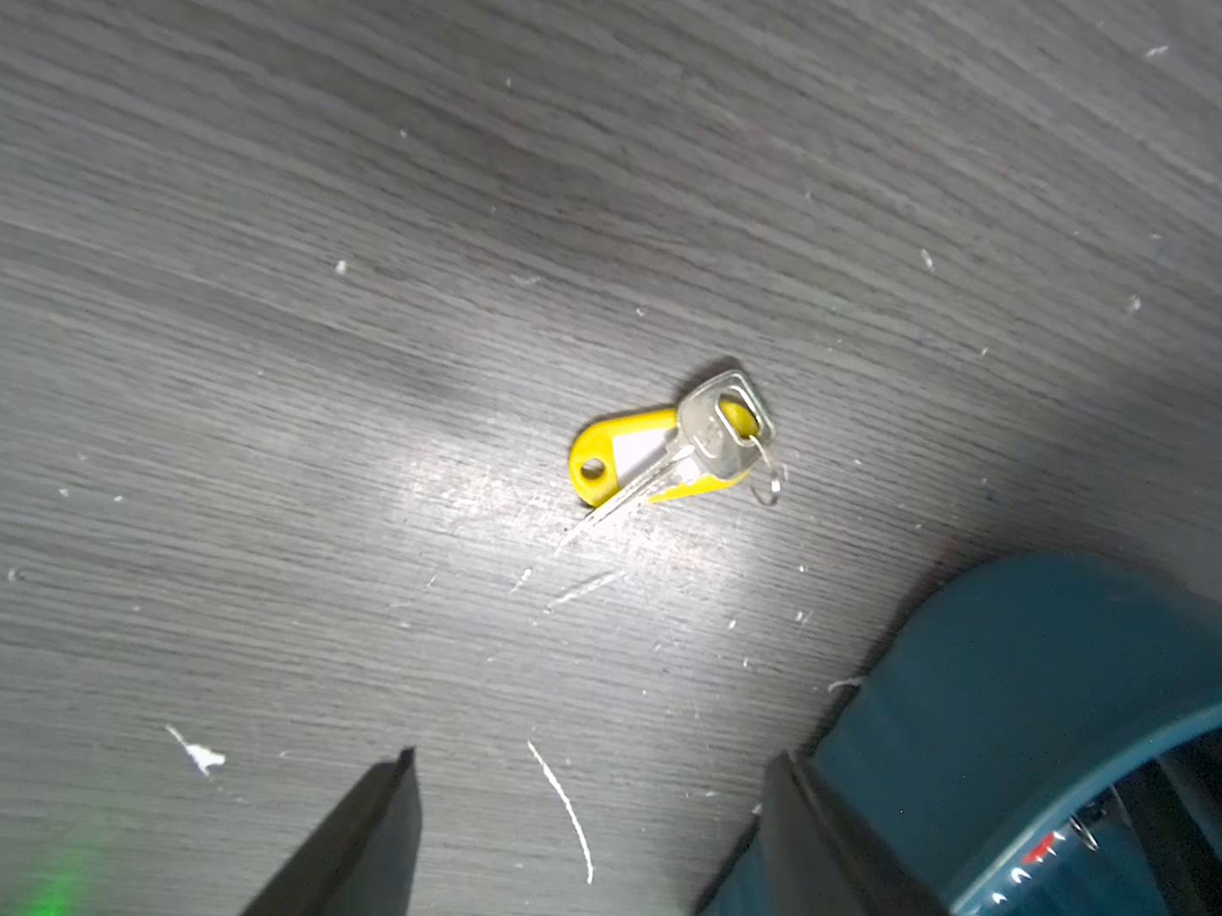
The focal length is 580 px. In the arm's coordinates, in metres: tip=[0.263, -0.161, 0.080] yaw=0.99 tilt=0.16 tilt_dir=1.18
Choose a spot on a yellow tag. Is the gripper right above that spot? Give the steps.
Yellow tag: pixel (620, 442)
Where the gripper would land: (536, 557)
Error right in the image ≈ 0.021 m
Error up in the image ≈ 0.032 m
Image right, in the arm's axes = (cos(yaw), sin(yaw)) = (cos(0.99), sin(0.99)) = (0.549, 0.836)
Image up, in the arm's axes = (-sin(yaw), cos(yaw)) = (-0.836, 0.549)
Move = error right · image right + error up · image up = 0.021 · (0.549, 0.836) + 0.032 · (-0.836, 0.549) = (-0.015, 0.035) m
Goal = tip + move = (0.263, -0.161) + (-0.015, 0.035) = (0.248, -0.126) m
Length of the move = √((-0.015)² + 0.035²) = 0.038 m
Lined up (within 0.02 m)? 0.038 ≥ 0.02, so no
